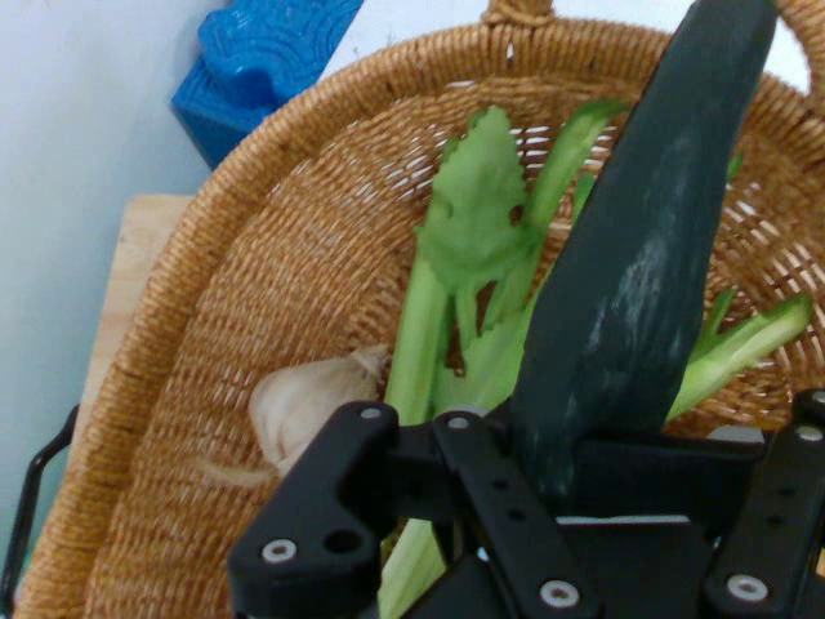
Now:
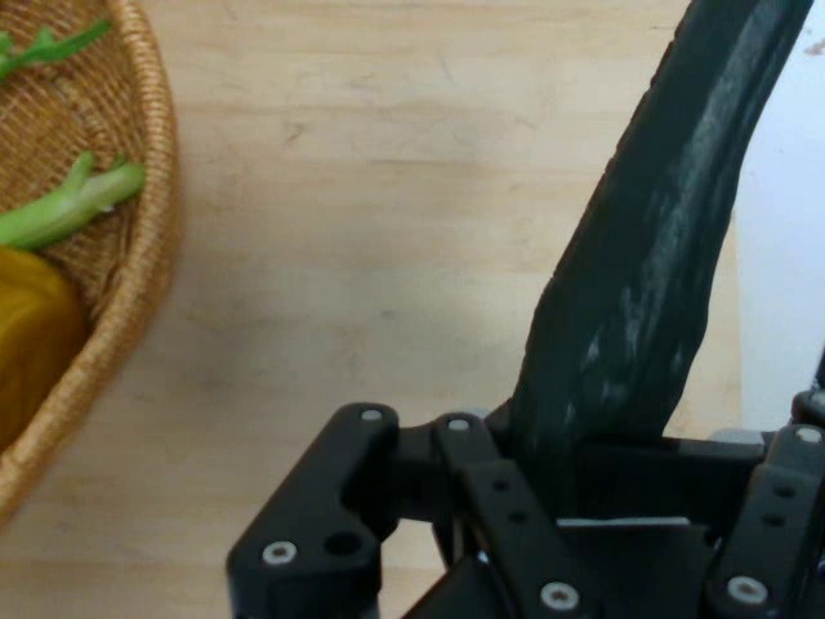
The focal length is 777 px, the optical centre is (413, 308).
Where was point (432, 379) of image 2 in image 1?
out of view
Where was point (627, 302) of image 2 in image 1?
moved
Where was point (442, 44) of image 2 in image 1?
out of view
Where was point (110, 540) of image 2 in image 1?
out of view
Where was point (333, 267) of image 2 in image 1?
out of view
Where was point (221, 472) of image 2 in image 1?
out of view
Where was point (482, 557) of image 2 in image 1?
on the gripper
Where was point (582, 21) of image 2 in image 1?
out of view
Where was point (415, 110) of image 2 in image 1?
out of view
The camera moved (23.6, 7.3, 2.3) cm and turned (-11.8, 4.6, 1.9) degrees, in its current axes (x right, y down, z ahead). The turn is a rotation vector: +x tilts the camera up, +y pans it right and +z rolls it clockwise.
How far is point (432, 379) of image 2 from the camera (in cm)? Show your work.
In image 1: out of view, so can't triangulate
Depth by eye ≈ 32.7 cm
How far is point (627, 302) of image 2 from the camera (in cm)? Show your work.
In image 1: it moved, so can't triangulate
Depth by eye ≈ 15.1 cm
